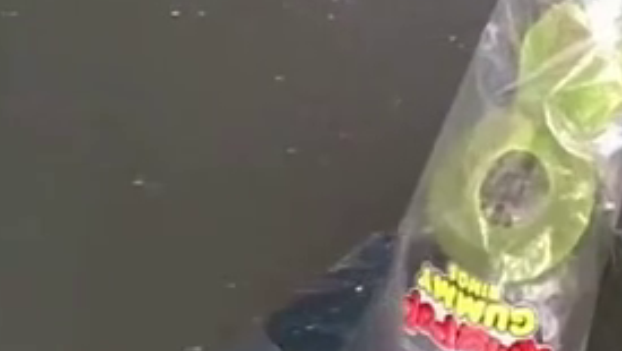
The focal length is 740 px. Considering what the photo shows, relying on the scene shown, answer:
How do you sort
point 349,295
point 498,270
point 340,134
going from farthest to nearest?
point 340,134
point 498,270
point 349,295

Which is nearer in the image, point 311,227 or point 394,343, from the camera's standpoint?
point 394,343

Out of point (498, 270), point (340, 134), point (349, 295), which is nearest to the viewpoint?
point (349, 295)

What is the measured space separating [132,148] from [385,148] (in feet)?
0.151

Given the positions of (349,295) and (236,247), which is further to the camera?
(236,247)

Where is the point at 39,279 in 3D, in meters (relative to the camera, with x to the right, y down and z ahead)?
(-0.047, 0.018, 0.142)

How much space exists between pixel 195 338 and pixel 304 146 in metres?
0.037

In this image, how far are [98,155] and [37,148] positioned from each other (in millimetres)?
12

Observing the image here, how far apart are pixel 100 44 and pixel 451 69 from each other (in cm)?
6.4

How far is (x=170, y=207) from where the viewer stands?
133mm

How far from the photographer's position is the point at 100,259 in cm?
13.8

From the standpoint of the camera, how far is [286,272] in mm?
126

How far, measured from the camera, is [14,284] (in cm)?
14.3

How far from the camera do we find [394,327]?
93 millimetres

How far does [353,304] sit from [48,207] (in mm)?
81

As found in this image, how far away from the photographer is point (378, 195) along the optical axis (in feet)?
0.396

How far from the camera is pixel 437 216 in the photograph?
107 millimetres

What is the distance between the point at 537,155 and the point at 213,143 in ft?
0.189

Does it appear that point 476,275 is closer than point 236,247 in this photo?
Yes

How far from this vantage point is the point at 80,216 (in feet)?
0.458

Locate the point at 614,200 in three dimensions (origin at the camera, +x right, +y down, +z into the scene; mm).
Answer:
(44, 4, 100)

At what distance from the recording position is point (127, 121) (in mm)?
137

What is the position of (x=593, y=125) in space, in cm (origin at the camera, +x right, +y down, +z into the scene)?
(3.8, -0.7, 9.5)
